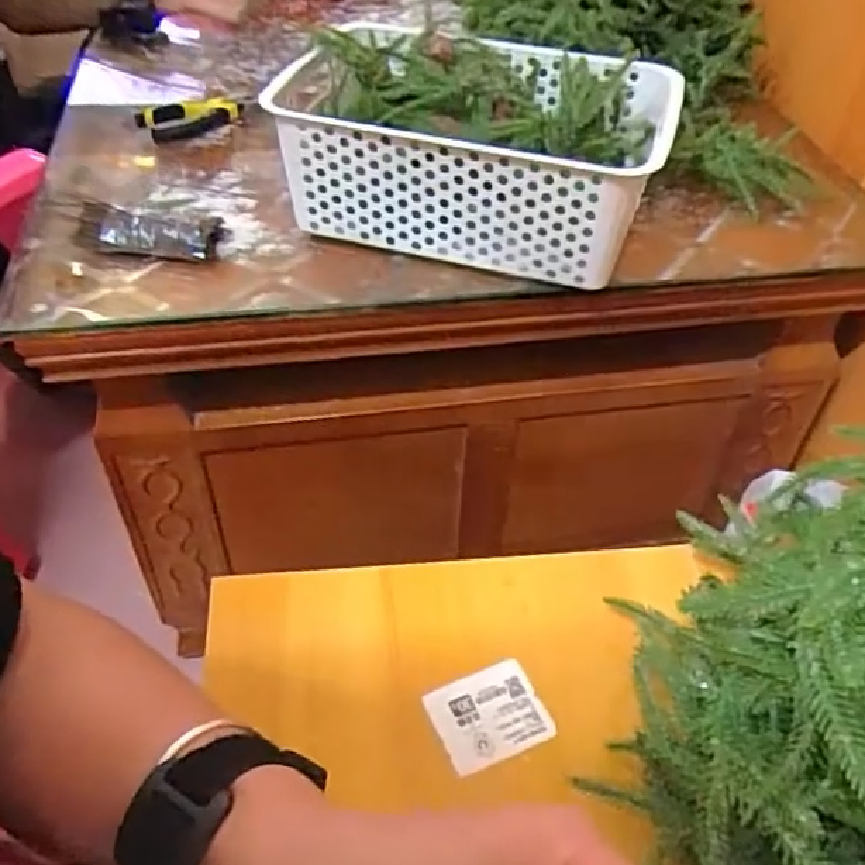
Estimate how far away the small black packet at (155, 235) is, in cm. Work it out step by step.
Opposite edges: (82, 224), (223, 241)
Real span ≈ 11.8 cm
Apparent span = √((223 - 82)² + (241 - 224)²) = 142 px
Focal length ≈ 810 px
Distance = focal length × real span / apparent span = 810 × 11.8 / 142 = 67.3 cm
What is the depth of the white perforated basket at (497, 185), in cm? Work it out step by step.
Opposite edges: (259, 103), (667, 162)
Real span ≈ 35.3 cm
Apparent span = √((667 - 259)² + (162 - 103)²) = 412 px
Distance = focal length × real span / apparent span = 810 × 35.3 / 412 = 69.4 cm
